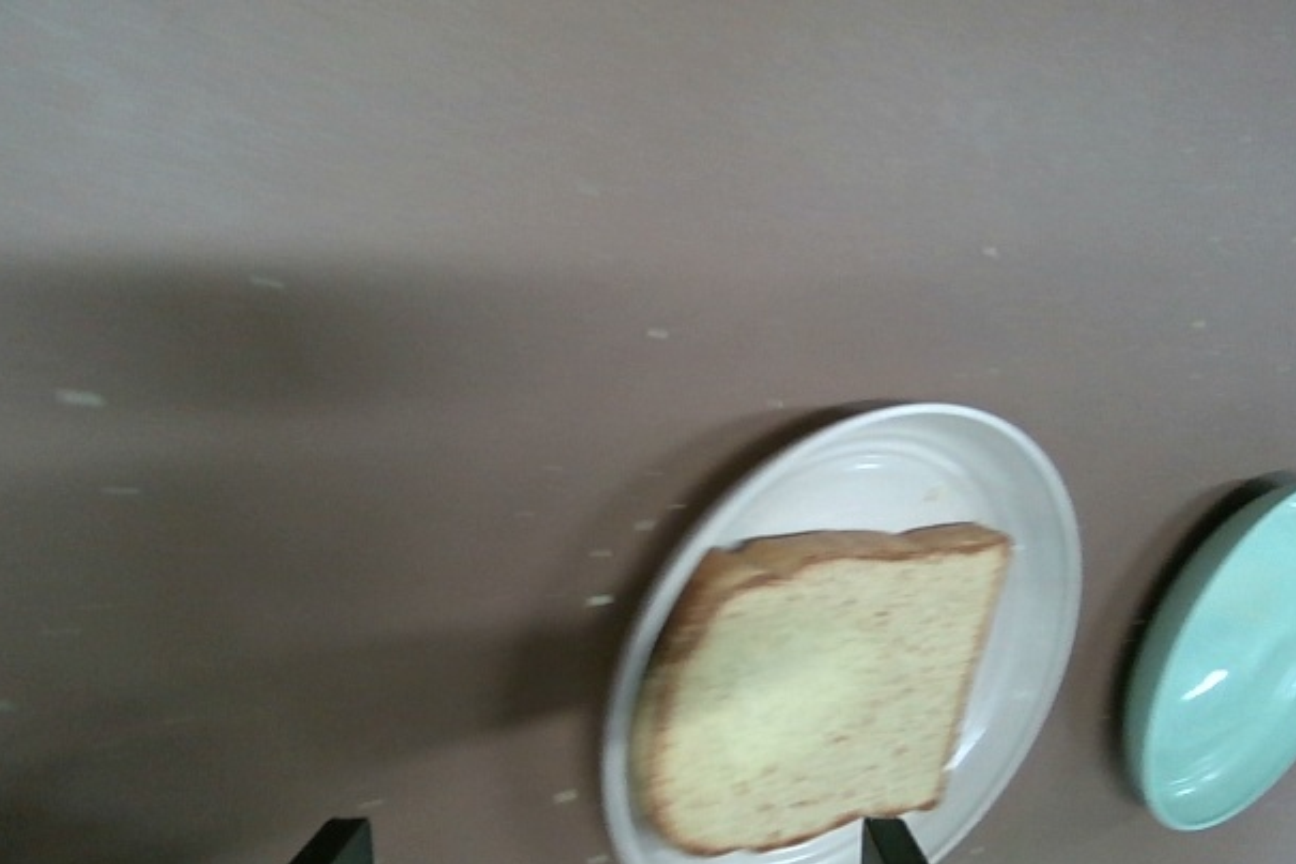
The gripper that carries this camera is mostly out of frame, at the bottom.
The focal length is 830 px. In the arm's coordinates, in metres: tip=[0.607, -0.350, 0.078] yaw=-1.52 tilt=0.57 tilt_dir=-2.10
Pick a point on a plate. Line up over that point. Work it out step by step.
Plate: at (1243, 661)
Where the gripper would land: (489, 640)
Gap right in the image ≈ 0.421 m
Gap up in the image ≈ -0.136 m
Image right, in the arm's axes = (cos(yaw), sin(yaw)) = (cos(-1.52), sin(-1.52)) = (0.051, -0.999)
Image up, in the arm's axes = (-sin(yaw), cos(yaw)) = (0.999, 0.051)
Move = gap right × image right + gap up × image up = 0.421 × (0.051, -0.999) + (-0.136) × (0.999, 0.051) = (-0.114, -0.428) m
New position = tip + move = (0.607, -0.350) + (-0.114, -0.428) = (0.493, -0.778) m
Length of the move = √((-0.114)² + (-0.428)²) = 0.443 m
Lined up already (within 0.02 m)? 0.443 ≥ 0.02, so no
